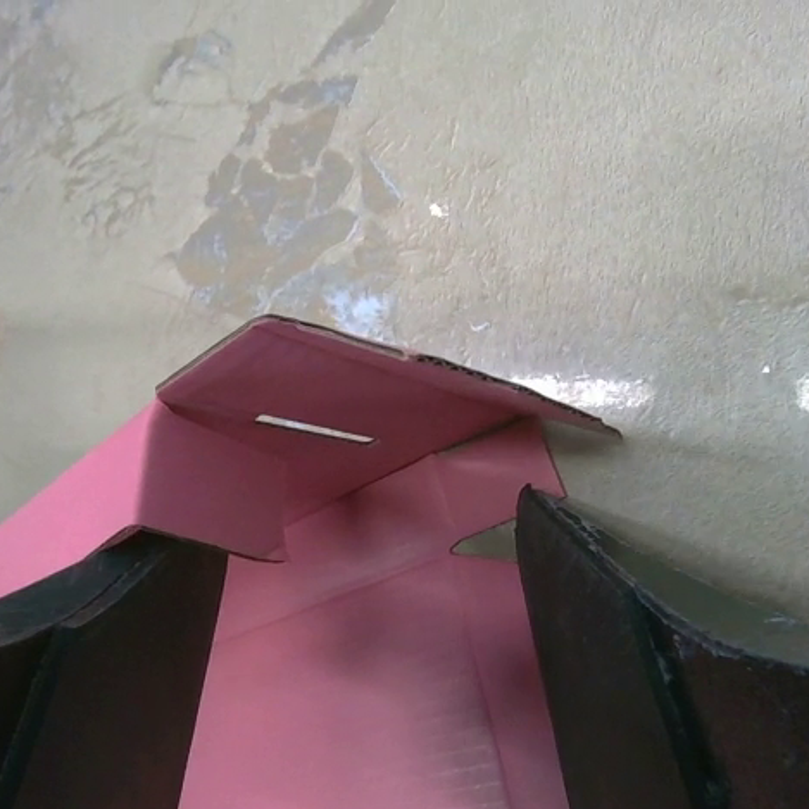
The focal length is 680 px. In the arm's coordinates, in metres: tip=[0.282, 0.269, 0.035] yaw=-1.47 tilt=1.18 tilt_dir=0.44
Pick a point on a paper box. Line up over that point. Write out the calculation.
Paper box: at (375, 697)
Going straight down, the gripper lands at: (369, 506)
Error right in the image ≈ -0.018 m
Error up in the image ≈ -0.045 m
Image right, in the arm's axes = (cos(yaw), sin(yaw)) = (cos(-1.47), sin(-1.47)) = (0.101, -0.995)
Image up, in the arm's axes = (-sin(yaw), cos(yaw)) = (0.995, 0.101)
Move = error right × image right + error up × image up = -0.018 × (0.101, -0.995) + (-0.045) × (0.995, 0.101) = (-0.047, 0.013) m
New position = tip + move = (0.282, 0.269) + (-0.047, 0.013) = (0.235, 0.282) m
Distance to move = √((-0.047)² + 0.013²) = 0.049 m
Lined up already (within 0.02 m)? 0.049 ≥ 0.02, so no
